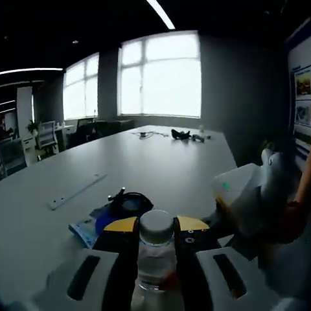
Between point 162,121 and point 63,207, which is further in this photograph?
point 162,121

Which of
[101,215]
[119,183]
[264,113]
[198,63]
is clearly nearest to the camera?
[101,215]

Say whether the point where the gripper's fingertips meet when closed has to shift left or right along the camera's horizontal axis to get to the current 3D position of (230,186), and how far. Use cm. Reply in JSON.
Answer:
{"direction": "right", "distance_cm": 7.2}

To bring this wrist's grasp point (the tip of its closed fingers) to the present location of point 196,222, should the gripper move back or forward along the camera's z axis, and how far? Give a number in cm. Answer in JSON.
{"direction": "back", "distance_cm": 2.8}

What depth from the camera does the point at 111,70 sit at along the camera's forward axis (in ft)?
8.376

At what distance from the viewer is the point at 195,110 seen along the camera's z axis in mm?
2274

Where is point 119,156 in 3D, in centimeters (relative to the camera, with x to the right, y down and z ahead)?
(-21.4, 0.5, 78.6)

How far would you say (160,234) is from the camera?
10.1 cm

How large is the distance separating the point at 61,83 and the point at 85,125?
251.3 cm

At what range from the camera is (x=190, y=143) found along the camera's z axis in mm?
1103

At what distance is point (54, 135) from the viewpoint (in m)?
2.524

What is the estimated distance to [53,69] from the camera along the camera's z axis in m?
2.656

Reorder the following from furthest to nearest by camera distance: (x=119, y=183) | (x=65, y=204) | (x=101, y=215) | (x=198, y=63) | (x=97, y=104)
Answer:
(x=97, y=104), (x=198, y=63), (x=119, y=183), (x=65, y=204), (x=101, y=215)

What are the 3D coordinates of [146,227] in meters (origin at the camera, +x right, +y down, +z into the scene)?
(-0.007, 0.060, 0.105)

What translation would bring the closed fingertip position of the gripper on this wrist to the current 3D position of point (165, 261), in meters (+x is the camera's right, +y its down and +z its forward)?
(0.026, 0.152, 0.084)

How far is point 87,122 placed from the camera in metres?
2.652

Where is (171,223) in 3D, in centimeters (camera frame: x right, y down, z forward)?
(1.4, 5.8, 10.6)

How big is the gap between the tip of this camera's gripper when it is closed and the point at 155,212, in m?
0.008

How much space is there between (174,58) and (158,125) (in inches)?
53.99

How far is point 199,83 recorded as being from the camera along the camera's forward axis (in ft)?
6.832

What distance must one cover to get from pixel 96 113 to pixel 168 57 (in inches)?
82.50

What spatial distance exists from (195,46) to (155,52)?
0.799 metres

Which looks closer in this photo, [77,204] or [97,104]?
[77,204]

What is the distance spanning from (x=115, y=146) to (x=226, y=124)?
189.2 cm

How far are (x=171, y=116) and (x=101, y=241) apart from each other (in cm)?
248.5

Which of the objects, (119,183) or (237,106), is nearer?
(119,183)

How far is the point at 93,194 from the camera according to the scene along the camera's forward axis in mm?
427
